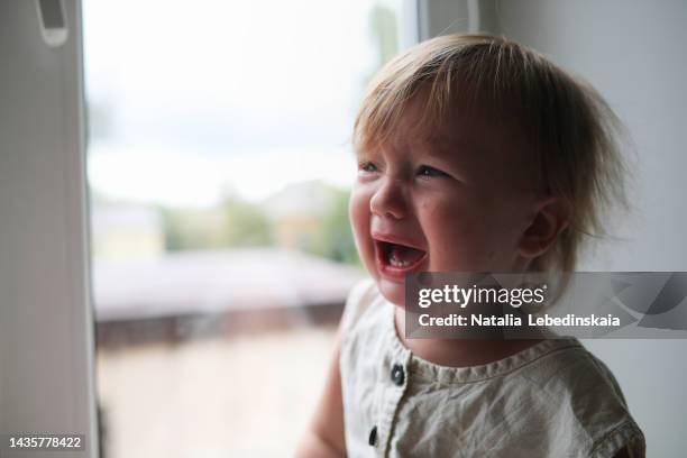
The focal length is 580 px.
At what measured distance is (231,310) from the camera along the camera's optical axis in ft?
2.69

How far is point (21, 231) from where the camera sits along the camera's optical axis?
57 cm

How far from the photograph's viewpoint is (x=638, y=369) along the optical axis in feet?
1.61

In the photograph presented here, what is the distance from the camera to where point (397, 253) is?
0.52m

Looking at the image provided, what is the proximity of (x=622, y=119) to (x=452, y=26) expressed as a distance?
193 millimetres

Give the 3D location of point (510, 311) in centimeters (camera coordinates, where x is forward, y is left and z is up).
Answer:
(49, -14, -7)

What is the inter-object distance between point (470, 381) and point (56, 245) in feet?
1.40

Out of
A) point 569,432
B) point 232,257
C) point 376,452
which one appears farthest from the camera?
point 232,257

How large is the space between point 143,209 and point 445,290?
0.39 meters

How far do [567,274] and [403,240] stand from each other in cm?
15

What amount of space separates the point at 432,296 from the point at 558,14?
28 cm

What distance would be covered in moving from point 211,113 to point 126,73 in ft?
0.33

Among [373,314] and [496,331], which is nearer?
[496,331]

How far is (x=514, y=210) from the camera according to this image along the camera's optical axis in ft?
1.59

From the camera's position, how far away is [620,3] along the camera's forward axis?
48cm

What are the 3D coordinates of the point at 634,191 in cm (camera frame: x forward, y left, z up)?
(49, -25, 3)

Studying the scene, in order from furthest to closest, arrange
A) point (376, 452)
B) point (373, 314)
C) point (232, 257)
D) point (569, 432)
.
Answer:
point (232, 257), point (373, 314), point (376, 452), point (569, 432)

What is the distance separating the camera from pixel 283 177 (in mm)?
727

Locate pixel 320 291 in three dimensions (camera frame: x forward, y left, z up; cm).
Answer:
(85, 3, -9)

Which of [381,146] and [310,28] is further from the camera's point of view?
[310,28]

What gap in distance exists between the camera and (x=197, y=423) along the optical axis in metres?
0.76

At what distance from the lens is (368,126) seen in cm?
51

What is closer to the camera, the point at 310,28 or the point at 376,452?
the point at 376,452
